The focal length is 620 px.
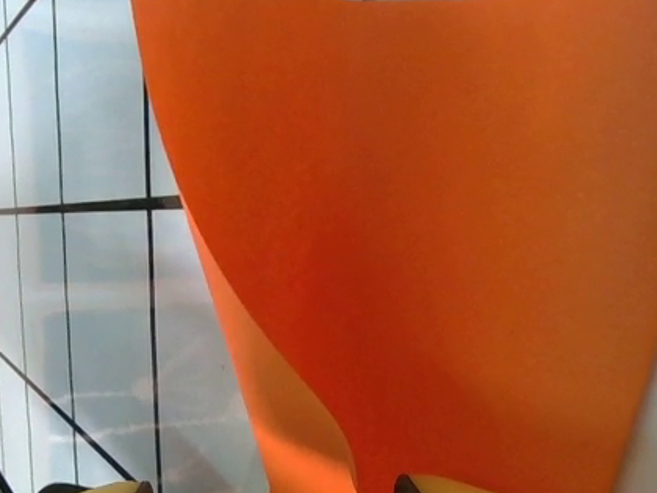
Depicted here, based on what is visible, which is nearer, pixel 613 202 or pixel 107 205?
pixel 613 202

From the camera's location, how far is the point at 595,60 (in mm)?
78

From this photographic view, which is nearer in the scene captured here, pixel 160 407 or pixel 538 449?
pixel 538 449

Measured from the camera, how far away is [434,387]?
0.098 metres

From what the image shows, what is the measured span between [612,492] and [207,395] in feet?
0.359

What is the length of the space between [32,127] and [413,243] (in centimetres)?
26.7

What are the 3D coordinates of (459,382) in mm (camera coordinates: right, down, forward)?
(19, 21, 94)

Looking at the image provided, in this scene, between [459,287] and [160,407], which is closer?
[459,287]

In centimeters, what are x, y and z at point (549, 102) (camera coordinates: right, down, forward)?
(2.8, -1.8, 8.2)

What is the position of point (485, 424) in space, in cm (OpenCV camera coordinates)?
(2.3, 2.6, 9.2)

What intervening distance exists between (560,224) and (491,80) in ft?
0.072

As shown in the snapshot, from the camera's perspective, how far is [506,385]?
0.292 feet

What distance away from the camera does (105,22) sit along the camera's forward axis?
0.212 metres

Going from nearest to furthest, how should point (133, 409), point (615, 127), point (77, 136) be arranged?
1. point (615, 127)
2. point (133, 409)
3. point (77, 136)

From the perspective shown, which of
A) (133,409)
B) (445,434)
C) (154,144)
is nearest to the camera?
(445,434)

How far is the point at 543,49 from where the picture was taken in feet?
0.270

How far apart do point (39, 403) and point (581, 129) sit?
326 mm

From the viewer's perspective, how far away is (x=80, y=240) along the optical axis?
247mm

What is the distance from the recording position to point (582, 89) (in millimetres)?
79

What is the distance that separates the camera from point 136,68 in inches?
7.53

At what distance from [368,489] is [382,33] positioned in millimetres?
77

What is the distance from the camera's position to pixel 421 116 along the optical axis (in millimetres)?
96

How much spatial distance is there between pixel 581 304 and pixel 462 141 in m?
0.028
